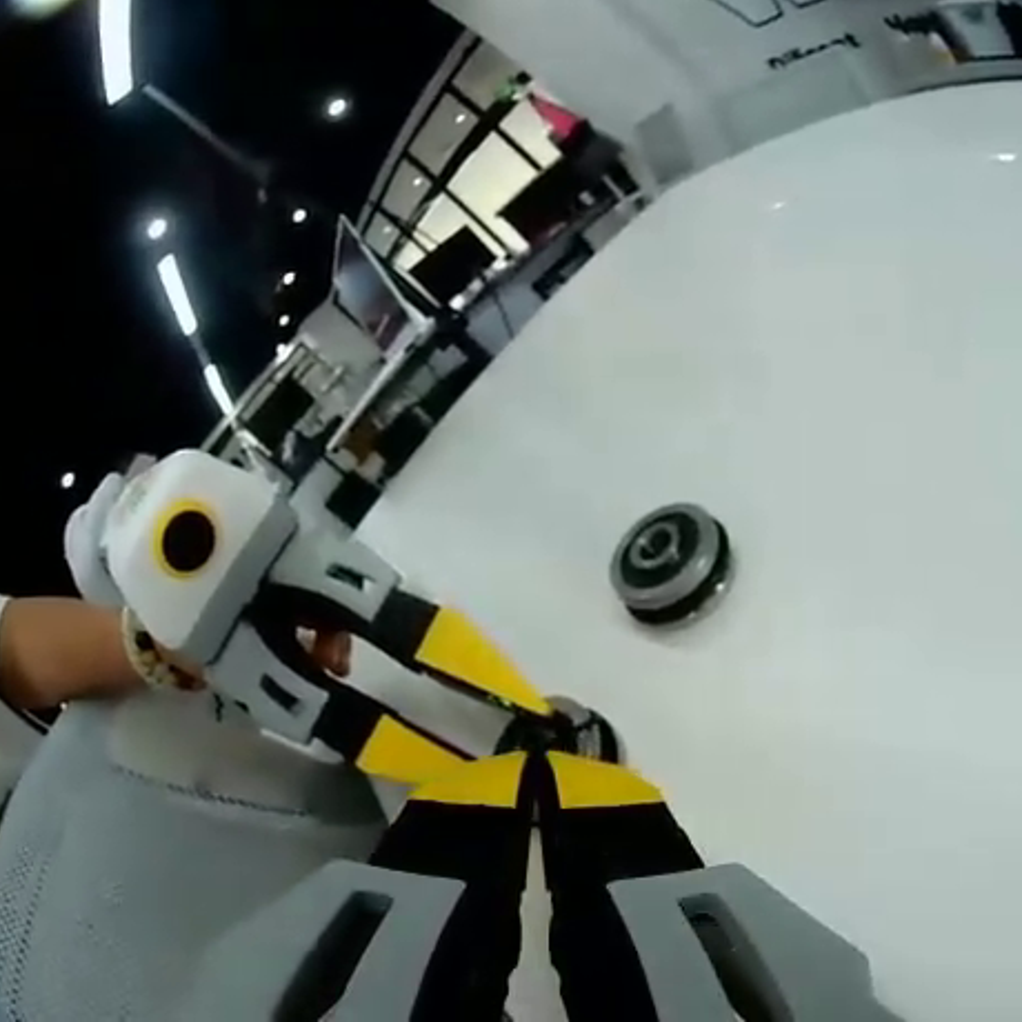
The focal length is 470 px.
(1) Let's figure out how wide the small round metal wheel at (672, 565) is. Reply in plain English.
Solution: The span of the small round metal wheel at (672, 565) from edge to edge is 1.6 inches.
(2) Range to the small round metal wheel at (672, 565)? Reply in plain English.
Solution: The estimated depth of the small round metal wheel at (672, 565) from the camera is 5.8 inches.
